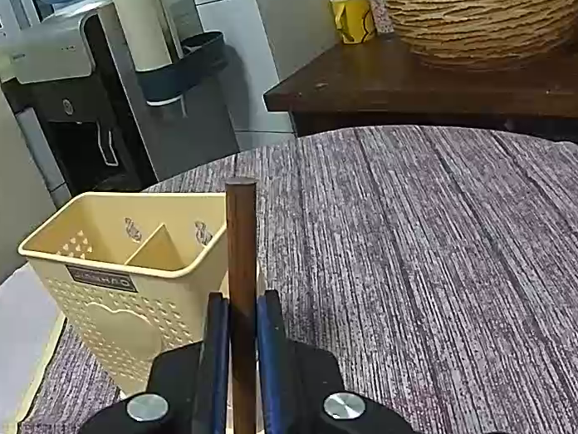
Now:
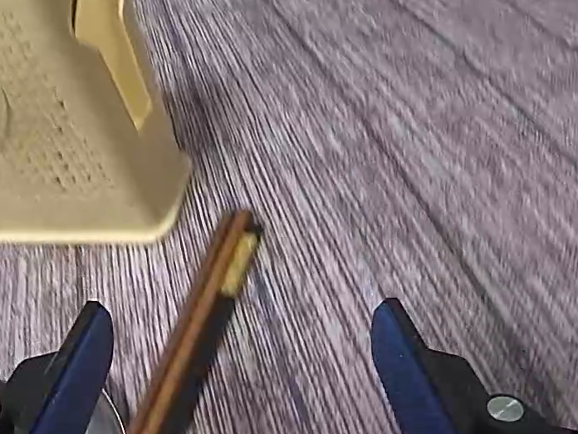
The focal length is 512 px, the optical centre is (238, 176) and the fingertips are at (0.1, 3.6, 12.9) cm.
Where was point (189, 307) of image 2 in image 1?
out of view
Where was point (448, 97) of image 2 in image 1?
[507, 359]
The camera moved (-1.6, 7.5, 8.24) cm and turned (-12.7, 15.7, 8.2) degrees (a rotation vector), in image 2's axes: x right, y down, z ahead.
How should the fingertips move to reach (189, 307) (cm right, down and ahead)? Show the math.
Same point in image 1: out of view, so can't triangulate
Estimated depth ≈ 20.8 cm
Right of the camera = (x − centre x) × depth ÷ focal length = (189 − 238) × 20.8 ÷ 512 = -2.0 cm
Down from the camera = (y − centre y) × depth ÷ focal length = (307 − 176) × 20.8 ÷ 512 = 5.3 cm
Offset = (right, down, depth) − fingertips = (-2.0, 5.3, 20.8) − (0.1, 3.6, 12.9) = (-2.1, 1.7, 7.9) cm
If I closed now, would that point be between the fingertips? no
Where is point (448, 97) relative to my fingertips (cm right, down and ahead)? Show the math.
Same point in image 1: (507, 359)
Lens distortion: too large to triangulate
Estimated depth ≈ 27.0 cm
Right of the camera ≈ 11.9 cm
Down from the camera ≈ -4.5 cm
Offset = (right, down, depth) − fingertips = (11.9, -4.5, 27.0) − (0.1, 3.6, 12.9) = (11.8, -8.1, 14.1) cm
If I closed now, would that point be between the fingertips? no
